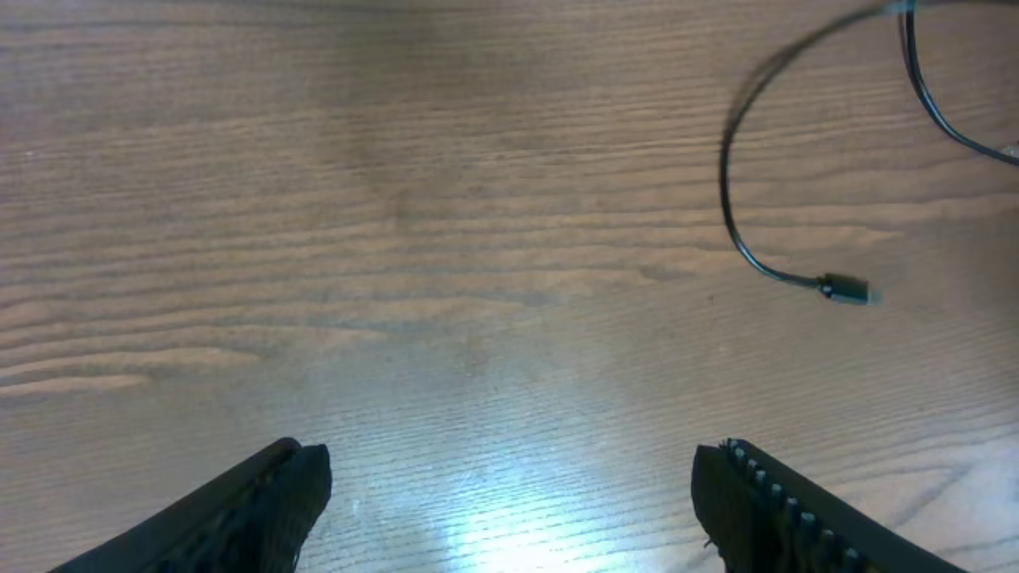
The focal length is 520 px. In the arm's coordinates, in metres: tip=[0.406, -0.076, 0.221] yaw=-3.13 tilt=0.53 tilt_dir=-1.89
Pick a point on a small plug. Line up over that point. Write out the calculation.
Small plug: pixel (844, 288)
Going straight down, the gripper lands at: (443, 357)
Error right in the picture ≈ 0.286 m
Error up in the picture ≈ 0.047 m
Picture right, in the arm's axes = (cos(yaw), sin(yaw)) = (cos(-3.13), sin(-3.13)) = (-1.000, -0.012)
Picture up, in the arm's axes = (-sin(yaw), cos(yaw)) = (0.012, -1.000)
Move = error right × picture right + error up × picture up = 0.286 × (-1.000, -0.012) + 0.047 × (0.012, -1.000) = (-0.285, -0.050) m
New position = tip + move = (0.406, -0.076) + (-0.285, -0.050) = (0.121, -0.126) m
Distance to move = √((-0.285)² + (-0.050)²) = 0.289 m
Lined up before the move (within 0.02 m)? 0.289 ≥ 0.02, so no
